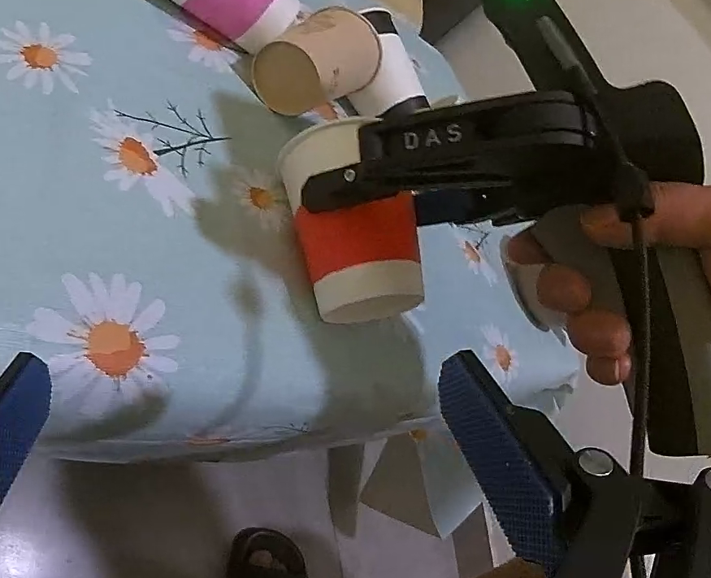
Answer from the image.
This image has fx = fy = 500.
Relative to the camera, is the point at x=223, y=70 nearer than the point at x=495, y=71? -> yes
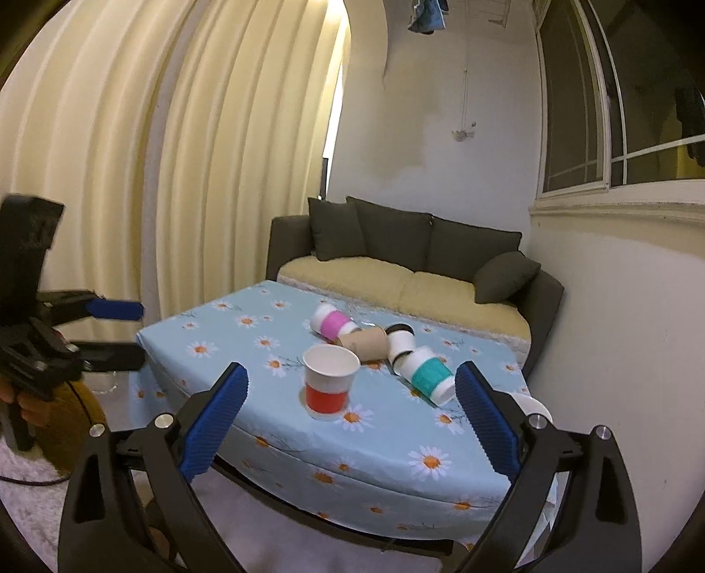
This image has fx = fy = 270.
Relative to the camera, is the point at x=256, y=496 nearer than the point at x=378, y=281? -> yes
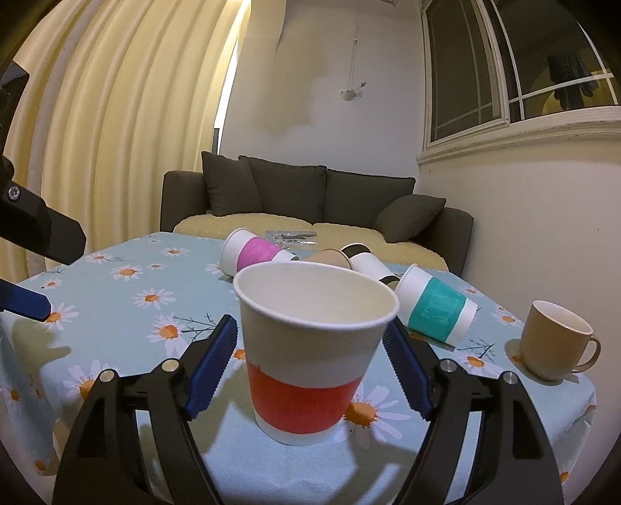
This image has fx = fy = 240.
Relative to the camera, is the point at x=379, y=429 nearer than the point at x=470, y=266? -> yes
